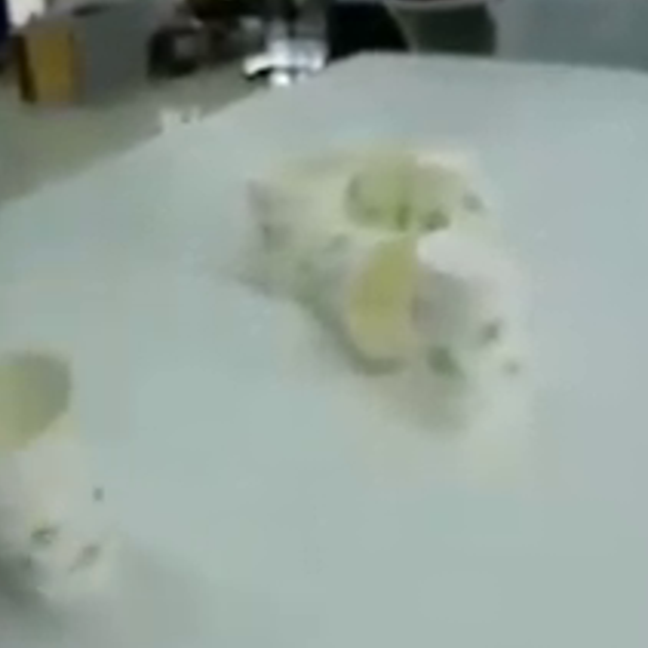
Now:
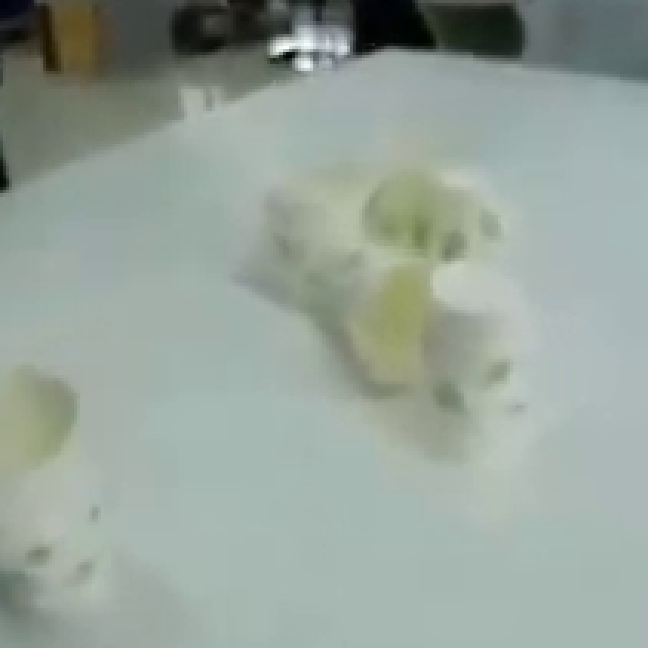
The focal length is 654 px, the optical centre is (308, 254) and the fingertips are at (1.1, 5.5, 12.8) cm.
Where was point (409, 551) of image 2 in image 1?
[412, 516]
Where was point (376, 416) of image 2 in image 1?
[368, 390]
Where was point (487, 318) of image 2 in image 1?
[477, 282]
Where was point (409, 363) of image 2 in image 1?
[400, 334]
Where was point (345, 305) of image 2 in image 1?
[332, 288]
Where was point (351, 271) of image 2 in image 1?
[336, 254]
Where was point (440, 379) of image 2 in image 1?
[433, 344]
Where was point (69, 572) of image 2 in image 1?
[74, 555]
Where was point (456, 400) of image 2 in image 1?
[449, 364]
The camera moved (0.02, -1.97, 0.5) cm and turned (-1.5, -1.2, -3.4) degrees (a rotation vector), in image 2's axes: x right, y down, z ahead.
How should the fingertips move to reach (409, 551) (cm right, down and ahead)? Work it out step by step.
Match in image 1: (412, 516)
Lens distortion: too large to triangulate
Estimated depth ≈ 25.5 cm
Right of the camera ≈ 4.3 cm
Down from the camera ≈ 12.6 cm
From the fingertips = (right, down, depth) - fingertips = (4.3, 12.6, 25.5) - (1.1, 5.5, 12.8) = (3.2, 7.1, 12.7) cm
Would closing now pinch that exact spot? no
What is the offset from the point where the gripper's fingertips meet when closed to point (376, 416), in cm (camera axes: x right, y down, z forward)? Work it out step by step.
Match in image 1: (368, 390)
Lens distortion: small
With the camera's turn undone = (368, 390) rotated by (1.5, 1.2, 3.4) degrees = (374, 376)
Disparity in y = 376 - 416 = -40 px
Pixels from centre = 376 - 254 = 122 px
Depth = (focal length × move down - pixels from centre × move ahead) / disparity = (654 × (-1.97) - 122 × 0.5) / (-40) = (-1288.38 - 61) / (-40) = -1349.38 / (-40) = 33.7 cm
Right of the camera ≈ 3.6 cm
Down from the camera ≈ 8.6 cm
From the fingertips = (right, down, depth) - fingertips = (3.6, 8.6, 33.7) - (1.1, 5.5, 12.8) = (2.5, 3.1, 20.9) cm
Would closing now pinch that exact spot? no
